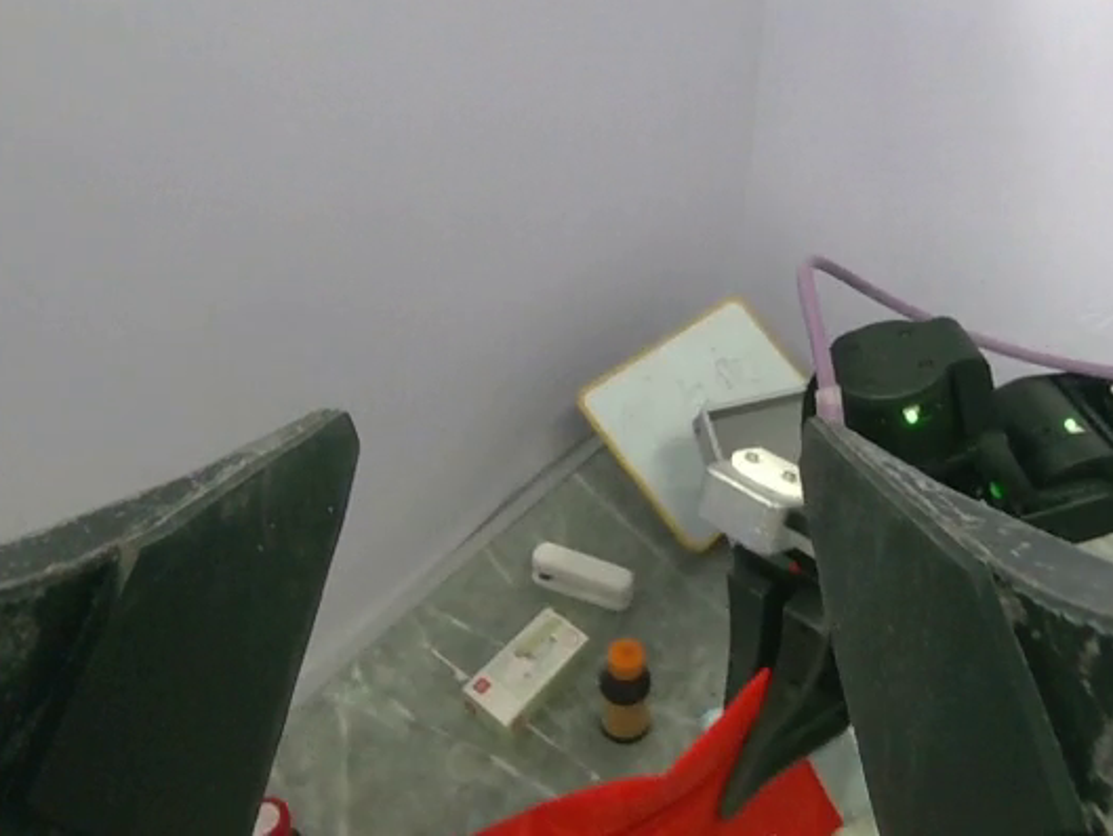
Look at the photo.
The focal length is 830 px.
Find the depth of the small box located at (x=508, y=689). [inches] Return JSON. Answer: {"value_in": 28}
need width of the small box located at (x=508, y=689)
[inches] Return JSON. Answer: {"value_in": 2}
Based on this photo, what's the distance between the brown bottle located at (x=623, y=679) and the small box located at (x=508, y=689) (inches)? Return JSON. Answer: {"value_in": 4}
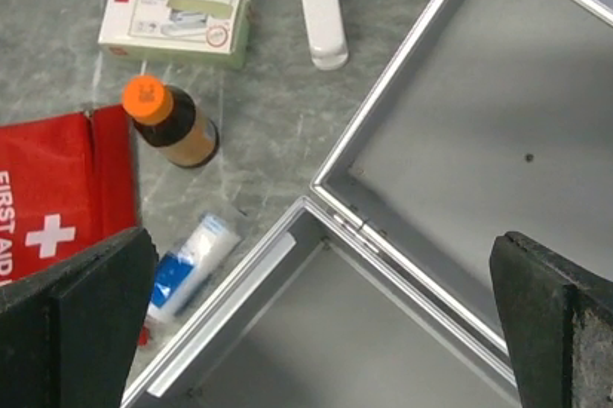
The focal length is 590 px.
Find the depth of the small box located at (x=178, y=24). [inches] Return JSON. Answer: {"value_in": 18}
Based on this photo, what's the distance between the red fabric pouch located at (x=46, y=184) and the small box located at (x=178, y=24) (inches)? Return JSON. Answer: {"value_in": 7}
